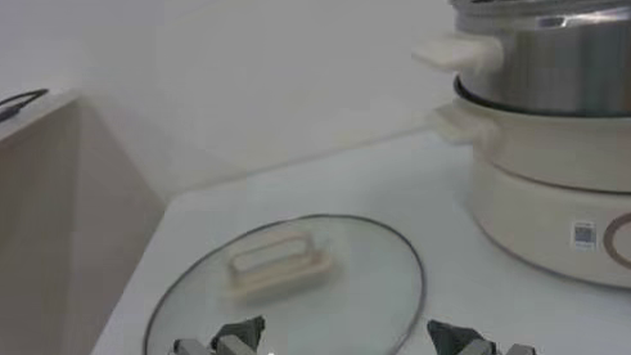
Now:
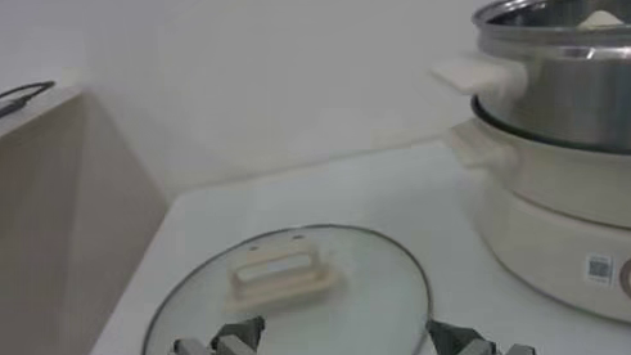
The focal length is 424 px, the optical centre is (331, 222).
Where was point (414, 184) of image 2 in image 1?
[405, 172]
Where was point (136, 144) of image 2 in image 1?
[131, 148]
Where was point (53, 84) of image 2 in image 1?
[46, 91]
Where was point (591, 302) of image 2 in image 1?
[579, 269]
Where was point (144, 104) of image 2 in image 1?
[136, 108]
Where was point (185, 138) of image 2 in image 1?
[179, 139]
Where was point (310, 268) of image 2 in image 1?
[305, 254]
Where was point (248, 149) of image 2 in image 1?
[241, 148]
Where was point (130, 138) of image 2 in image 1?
[124, 142]
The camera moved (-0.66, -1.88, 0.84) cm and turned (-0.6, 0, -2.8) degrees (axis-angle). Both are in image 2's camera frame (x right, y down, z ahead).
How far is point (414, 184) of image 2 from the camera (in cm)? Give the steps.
Same point in image 1: (405, 172)
Lens distortion: small
With the camera's turn undone = (405, 172) rotated by (0.6, 0, 2.8) degrees = (408, 171)
Parallax in y = 171 - 184 = -13 px
Pixels from centre = 171 - 222 = -51 px
Depth = (focal length × move down - pixels from centre × move ahead) / parallax = (424 × (-1.88) - (-51) × 0.84) / (-13) = (-797.12 - (-42.84)) / (-13) = -754.28 / (-13) = 58.0 cm
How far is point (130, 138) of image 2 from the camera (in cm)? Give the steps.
Same point in image 1: (124, 142)
Lens distortion: small
With the camera's turn undone = (124, 142) rotated by (0.6, 0, 2.8) degrees = (128, 127)
Parallax in y = 127 - 138 = -11 px
Pixels from centre = 127 - 222 = -95 px
Depth = (focal length × move down - pixels from centre × move ahead) / parallax = (424 × (-1.88) - (-95) × 0.84) / (-11) = (-797.12 - (-79.8)) / (-11) = -717.32 / (-11) = 65.2 cm
